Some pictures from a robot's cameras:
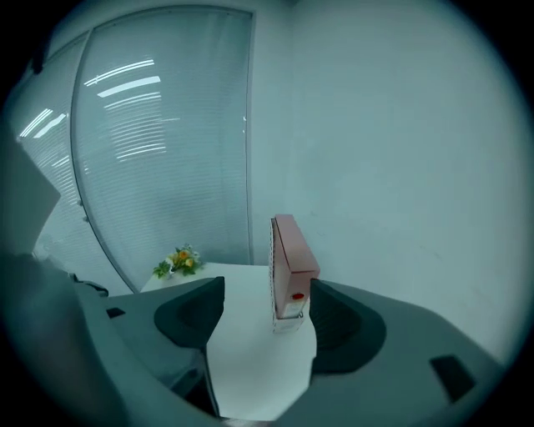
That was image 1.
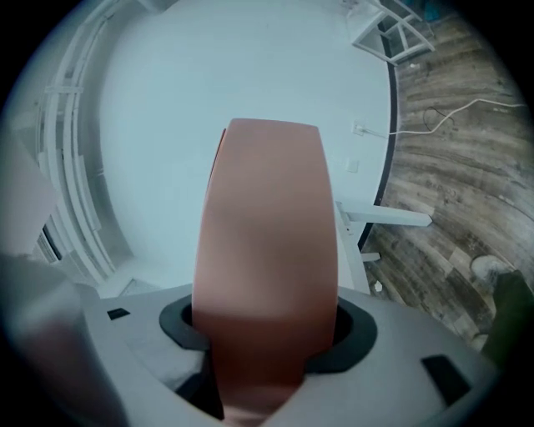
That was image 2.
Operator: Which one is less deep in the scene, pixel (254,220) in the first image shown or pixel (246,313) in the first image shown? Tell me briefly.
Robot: Looks like pixel (246,313) in the first image shown.
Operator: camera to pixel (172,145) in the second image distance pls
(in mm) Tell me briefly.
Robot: 648 mm or so.
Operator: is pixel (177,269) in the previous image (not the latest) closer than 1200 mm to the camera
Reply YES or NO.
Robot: YES
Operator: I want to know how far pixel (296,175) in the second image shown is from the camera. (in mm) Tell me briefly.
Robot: 74 mm or so.
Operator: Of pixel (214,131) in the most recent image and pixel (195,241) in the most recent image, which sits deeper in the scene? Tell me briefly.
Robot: Pixel (195,241) in the most recent image, it's more distant.
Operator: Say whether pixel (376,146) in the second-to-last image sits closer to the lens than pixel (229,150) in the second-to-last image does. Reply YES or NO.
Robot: YES
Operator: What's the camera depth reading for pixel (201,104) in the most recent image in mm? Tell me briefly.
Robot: Close to 547 mm.
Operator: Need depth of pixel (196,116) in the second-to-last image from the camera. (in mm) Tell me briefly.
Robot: I'd say 551 mm.
